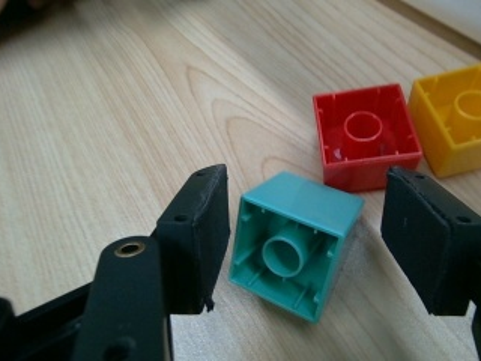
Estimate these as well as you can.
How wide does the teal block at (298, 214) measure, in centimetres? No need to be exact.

roughly 3 cm

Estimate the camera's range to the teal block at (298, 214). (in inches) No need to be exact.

Looks like 4 in.

